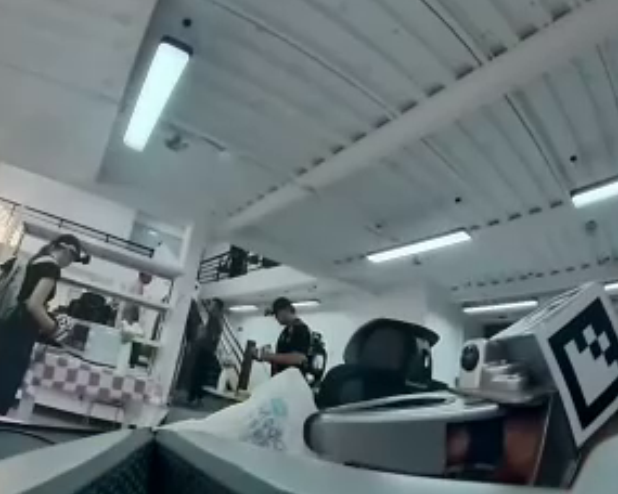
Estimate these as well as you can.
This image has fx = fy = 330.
Question: How far are the point seen at (269, 414) and the point at (92, 29) from each other (metres)?
Answer: Around 2.65 metres

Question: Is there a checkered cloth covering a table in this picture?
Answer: Yes, there is.

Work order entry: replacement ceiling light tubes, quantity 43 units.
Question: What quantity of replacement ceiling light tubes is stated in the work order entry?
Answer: 43 units

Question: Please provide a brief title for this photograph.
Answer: People at Work in a Bright Workshop

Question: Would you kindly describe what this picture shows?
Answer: The picture shows a low, tilted view of a white-walled indoor space with a ribbed ceiling and long lights, where two people wearing headgear stand at tables in the background, while a plastic bag, a black chair and a box bearing a black-and-white marker appear nearer the camera.

Question: Could you figure out which of the point at (92, 29) and the point seen at (269, 414) is farther away?
Answer: The point at (92, 29)

